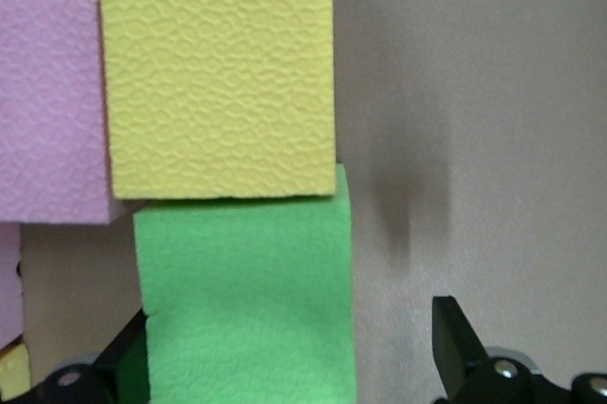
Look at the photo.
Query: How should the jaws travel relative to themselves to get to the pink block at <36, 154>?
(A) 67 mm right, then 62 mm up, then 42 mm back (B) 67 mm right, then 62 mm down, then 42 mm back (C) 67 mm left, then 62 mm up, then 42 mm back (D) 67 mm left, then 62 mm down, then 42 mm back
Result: C
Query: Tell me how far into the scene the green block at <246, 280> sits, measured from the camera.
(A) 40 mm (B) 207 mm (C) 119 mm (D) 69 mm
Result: C
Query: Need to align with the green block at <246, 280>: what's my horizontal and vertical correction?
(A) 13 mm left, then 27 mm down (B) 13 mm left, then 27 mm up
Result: B
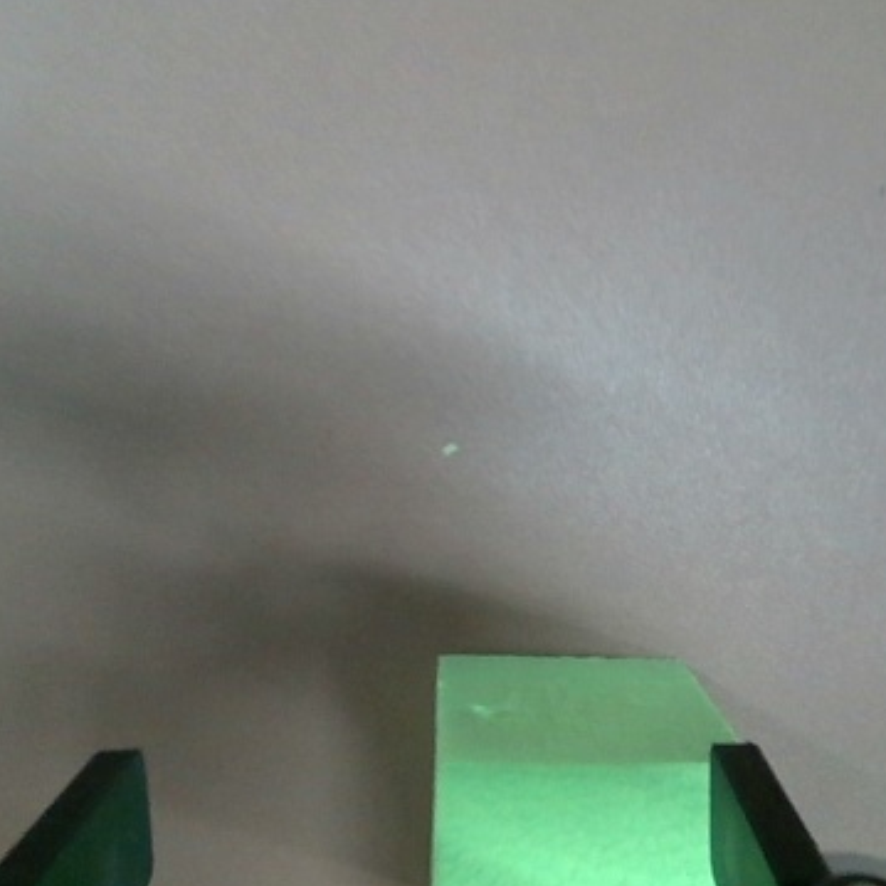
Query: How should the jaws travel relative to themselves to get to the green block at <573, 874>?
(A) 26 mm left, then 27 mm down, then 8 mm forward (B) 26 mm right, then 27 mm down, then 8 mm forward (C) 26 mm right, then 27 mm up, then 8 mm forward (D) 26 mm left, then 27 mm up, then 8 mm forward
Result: B
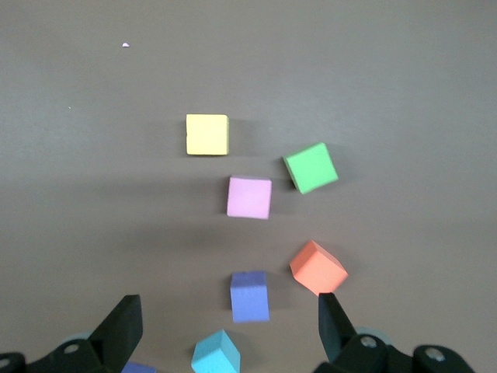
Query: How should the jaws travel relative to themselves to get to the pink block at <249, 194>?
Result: 13 mm right, then 15 mm up, then 295 mm forward
